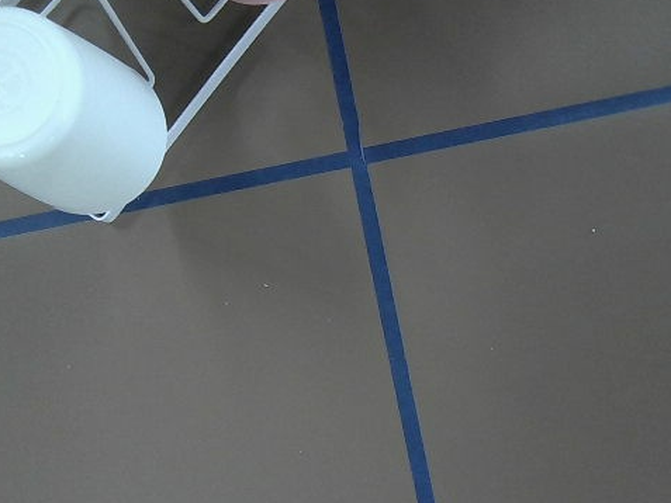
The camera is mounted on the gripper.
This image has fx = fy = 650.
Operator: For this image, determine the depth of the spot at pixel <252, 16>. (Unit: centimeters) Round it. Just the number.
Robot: 39
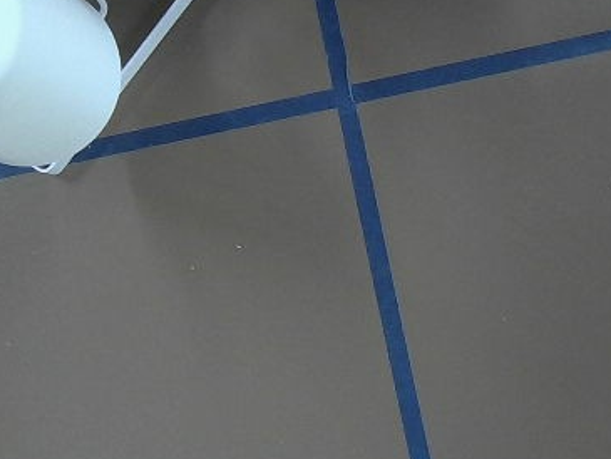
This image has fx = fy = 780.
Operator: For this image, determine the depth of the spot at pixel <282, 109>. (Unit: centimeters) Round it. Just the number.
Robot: 39
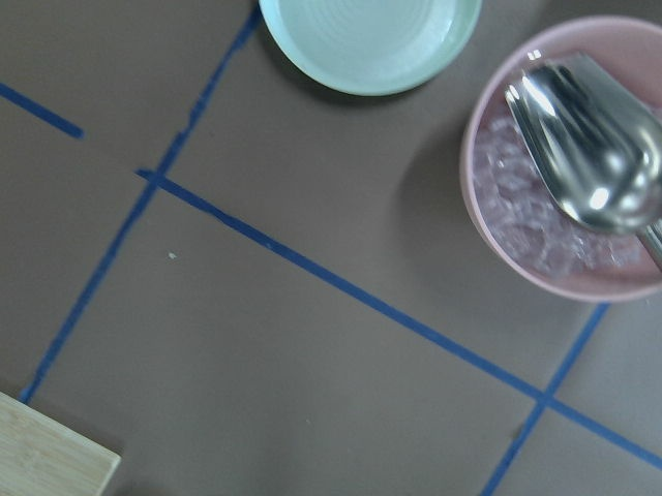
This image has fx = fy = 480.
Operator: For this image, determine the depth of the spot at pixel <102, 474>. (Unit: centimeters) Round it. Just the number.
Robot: 41
